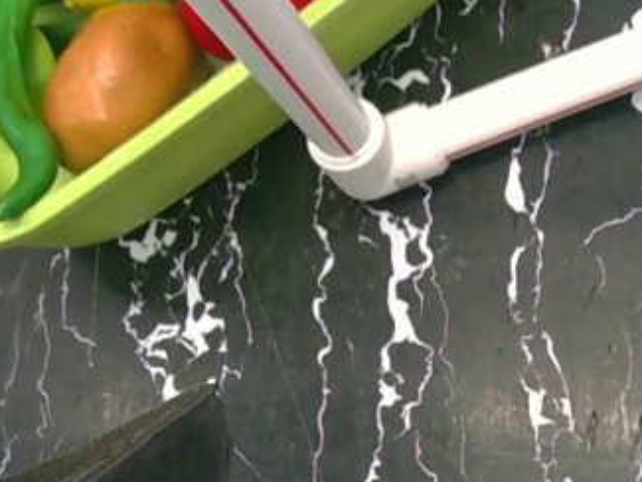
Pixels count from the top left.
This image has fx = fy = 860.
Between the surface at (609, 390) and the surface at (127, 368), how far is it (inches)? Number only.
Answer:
8.8
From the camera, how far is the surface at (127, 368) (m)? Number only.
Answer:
0.423
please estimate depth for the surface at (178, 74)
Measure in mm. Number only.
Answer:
408
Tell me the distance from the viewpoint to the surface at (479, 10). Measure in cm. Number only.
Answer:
42.0
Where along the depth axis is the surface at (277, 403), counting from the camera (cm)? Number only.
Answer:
39.2
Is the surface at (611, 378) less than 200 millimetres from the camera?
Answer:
no
